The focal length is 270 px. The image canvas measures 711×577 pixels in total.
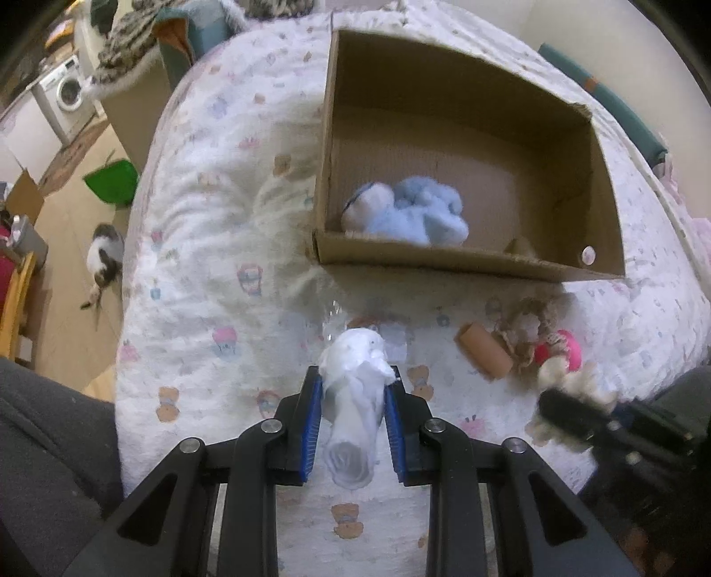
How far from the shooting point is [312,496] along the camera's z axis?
0.475 feet

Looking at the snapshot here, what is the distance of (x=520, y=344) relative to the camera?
0.645 feet

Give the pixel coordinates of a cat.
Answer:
(104, 257)

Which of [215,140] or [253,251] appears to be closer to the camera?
[253,251]

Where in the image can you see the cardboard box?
[445,262]

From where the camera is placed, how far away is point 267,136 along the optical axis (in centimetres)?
25.7

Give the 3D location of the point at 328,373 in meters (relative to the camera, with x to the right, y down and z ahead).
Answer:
(-0.010, 0.029, 0.109)

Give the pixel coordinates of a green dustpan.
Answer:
[110, 179]

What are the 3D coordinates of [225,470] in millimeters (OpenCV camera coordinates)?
(-38, 50, 64)

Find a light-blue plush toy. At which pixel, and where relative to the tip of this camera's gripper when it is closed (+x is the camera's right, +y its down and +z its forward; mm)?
(409, 213), offset (39, -95, 48)

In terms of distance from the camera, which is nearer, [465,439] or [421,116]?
[465,439]

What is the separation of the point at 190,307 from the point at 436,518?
0.205 meters

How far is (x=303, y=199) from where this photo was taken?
0.773ft

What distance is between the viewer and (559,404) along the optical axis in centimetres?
10.8

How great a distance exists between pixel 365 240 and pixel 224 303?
12.2 centimetres

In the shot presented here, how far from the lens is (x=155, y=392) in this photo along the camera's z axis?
0.157 metres

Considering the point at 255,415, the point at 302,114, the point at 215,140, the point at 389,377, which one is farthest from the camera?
the point at 302,114

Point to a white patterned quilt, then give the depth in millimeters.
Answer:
(213, 248), 201 millimeters

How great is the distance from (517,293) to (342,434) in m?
0.221

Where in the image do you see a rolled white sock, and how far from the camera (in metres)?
[355,399], 0.098 metres

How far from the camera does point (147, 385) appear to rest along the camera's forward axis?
15.7 centimetres

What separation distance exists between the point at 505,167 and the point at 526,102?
0.088 meters

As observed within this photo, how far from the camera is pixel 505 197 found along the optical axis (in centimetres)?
25.0
